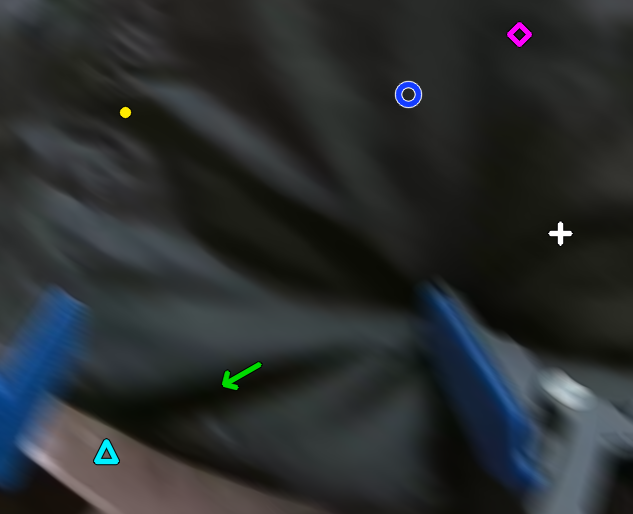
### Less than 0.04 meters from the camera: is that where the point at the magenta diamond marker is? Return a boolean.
false

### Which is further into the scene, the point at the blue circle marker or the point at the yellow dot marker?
the point at the yellow dot marker

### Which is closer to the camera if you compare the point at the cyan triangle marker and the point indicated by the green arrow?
the point indicated by the green arrow

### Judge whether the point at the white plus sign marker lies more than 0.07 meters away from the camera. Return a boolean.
true

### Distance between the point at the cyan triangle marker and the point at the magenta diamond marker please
0.199 meters

